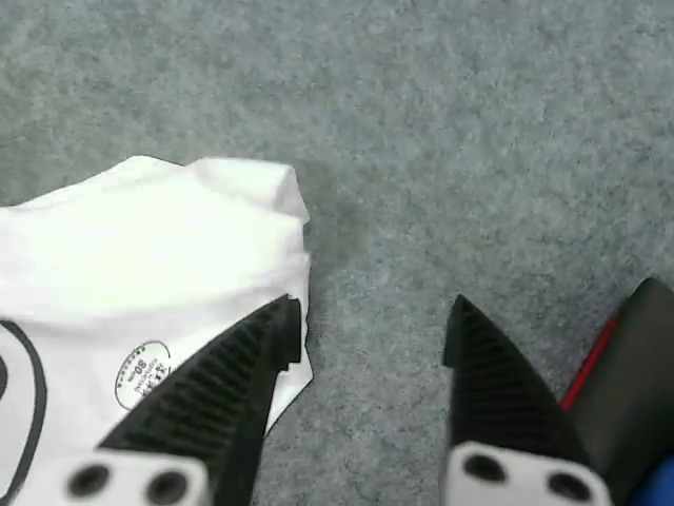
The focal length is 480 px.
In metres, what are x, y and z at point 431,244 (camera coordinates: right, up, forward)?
(0.045, 0.001, 0.215)

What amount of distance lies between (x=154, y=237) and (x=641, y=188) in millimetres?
216

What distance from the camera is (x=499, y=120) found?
210 millimetres

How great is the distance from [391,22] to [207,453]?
18.5cm

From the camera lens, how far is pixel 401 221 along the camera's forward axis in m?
0.213

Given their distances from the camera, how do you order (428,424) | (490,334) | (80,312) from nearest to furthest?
(490,334), (80,312), (428,424)

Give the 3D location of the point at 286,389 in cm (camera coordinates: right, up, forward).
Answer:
(-2.0, -6.4, 21.4)

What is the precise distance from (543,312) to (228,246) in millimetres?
145

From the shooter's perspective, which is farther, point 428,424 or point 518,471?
point 428,424

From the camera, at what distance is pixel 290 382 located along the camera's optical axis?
21.4cm

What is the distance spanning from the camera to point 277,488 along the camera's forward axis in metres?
0.223

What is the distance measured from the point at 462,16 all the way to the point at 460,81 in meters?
0.027

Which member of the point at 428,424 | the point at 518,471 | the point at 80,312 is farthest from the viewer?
the point at 428,424

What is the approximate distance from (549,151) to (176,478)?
200 mm

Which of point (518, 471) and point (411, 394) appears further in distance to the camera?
point (411, 394)

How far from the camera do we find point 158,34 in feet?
0.655

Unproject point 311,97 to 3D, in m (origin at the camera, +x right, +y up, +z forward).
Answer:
(-0.009, 0.064, 0.205)

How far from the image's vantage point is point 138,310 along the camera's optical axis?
0.200 m

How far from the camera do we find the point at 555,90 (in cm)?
21.0

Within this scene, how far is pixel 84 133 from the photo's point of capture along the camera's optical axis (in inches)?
7.97

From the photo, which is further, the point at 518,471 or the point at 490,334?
the point at 490,334

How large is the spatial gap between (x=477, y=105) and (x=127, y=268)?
165 millimetres

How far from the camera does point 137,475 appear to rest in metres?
0.073
